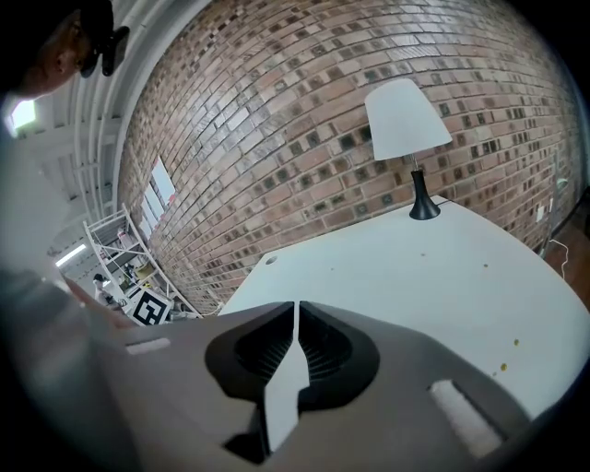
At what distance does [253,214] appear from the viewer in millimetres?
634

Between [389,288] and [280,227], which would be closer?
[389,288]

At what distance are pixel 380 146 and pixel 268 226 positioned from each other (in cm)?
52.6

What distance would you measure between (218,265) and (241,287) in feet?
1.743

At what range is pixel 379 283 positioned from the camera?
0.243 m

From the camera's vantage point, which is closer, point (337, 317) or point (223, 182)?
point (337, 317)

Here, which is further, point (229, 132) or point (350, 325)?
point (229, 132)

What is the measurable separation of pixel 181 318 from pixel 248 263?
2.003ft

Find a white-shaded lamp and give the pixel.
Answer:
(406, 121)

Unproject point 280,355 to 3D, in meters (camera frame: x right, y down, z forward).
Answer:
(-0.012, 0.093, 0.087)

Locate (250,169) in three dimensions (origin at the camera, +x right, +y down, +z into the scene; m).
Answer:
(-0.194, -0.276, 0.537)

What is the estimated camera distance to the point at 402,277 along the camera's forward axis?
0.221m

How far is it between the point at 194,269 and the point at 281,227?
1009 millimetres

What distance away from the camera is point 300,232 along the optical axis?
610mm

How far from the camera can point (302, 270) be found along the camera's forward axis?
16.54 inches

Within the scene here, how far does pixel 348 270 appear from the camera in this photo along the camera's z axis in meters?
0.323

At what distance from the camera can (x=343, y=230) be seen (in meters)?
0.518

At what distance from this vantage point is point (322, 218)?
1.819ft
